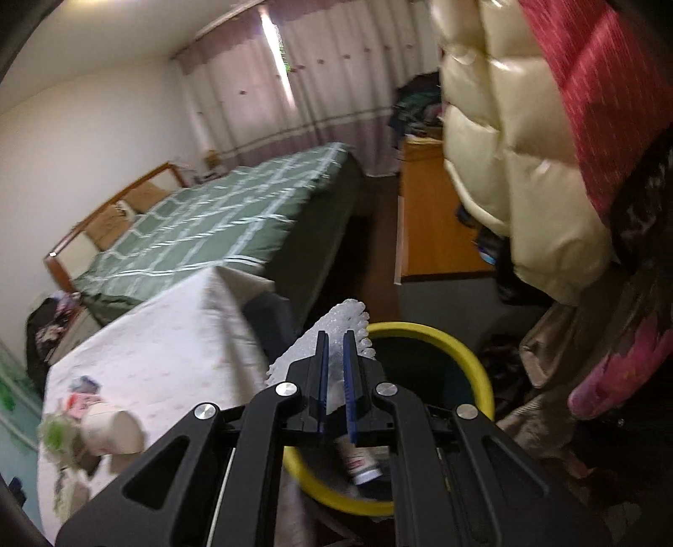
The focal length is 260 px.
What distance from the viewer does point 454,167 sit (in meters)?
0.35

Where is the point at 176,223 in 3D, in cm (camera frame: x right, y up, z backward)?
(-115.2, 37.8, -160.4)

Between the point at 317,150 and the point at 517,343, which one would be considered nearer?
the point at 517,343

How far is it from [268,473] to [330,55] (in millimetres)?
3038

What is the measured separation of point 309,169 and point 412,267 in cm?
113.1

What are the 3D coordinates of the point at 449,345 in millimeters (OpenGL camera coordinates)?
(134, -82, -274)

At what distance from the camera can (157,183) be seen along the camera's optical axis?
228.8cm

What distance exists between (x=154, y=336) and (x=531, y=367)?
570 mm

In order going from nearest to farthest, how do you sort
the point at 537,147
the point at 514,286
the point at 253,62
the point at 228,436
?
the point at 228,436 < the point at 537,147 < the point at 514,286 < the point at 253,62

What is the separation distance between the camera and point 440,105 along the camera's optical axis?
1.48 meters

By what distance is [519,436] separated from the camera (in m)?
0.31

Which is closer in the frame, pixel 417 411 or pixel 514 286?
pixel 417 411

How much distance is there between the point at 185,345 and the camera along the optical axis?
0.32m

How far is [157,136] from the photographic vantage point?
226.0 centimetres

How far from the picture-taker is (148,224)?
1816 millimetres

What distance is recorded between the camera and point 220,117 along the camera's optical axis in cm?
260.8

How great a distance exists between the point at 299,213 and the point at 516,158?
0.99 meters

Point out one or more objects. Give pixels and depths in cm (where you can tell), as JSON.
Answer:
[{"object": "yellow-rimmed trash bin", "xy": [475, 362], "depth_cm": 24.6}, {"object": "white foam net sleeve", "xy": [345, 324]}]
